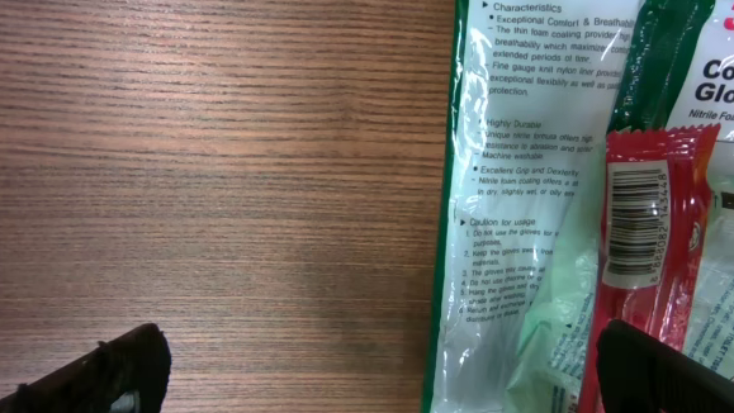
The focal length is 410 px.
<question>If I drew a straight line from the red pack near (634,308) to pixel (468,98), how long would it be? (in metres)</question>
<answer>About 0.075 m.</answer>
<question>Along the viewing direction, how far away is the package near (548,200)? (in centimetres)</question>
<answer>13.6 cm from the camera.</answer>
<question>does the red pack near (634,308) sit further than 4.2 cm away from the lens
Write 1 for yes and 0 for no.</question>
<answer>1</answer>
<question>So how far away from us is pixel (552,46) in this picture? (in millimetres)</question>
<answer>I'd estimate 121 mm.</answer>
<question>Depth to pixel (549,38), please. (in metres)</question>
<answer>0.121 m.</answer>
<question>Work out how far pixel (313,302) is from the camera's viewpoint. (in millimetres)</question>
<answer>Roughly 160 mm from the viewpoint.</answer>
